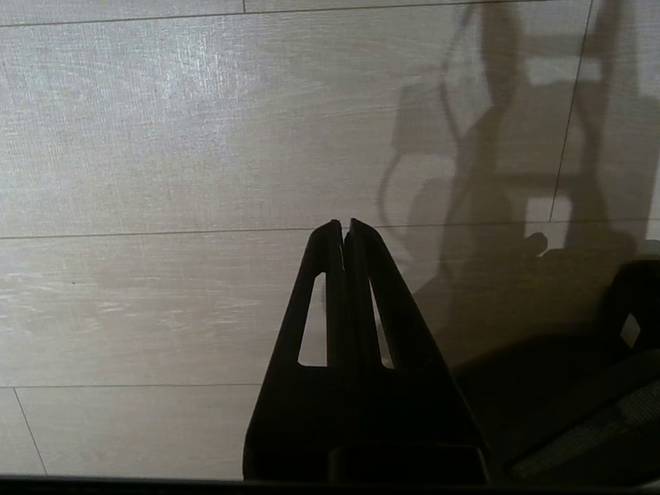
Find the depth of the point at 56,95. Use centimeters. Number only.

39.8

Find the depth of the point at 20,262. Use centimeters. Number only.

46.4

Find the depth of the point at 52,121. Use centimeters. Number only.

40.7

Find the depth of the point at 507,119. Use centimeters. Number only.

41.7

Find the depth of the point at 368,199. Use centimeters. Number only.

44.4

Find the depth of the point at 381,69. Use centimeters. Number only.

39.8

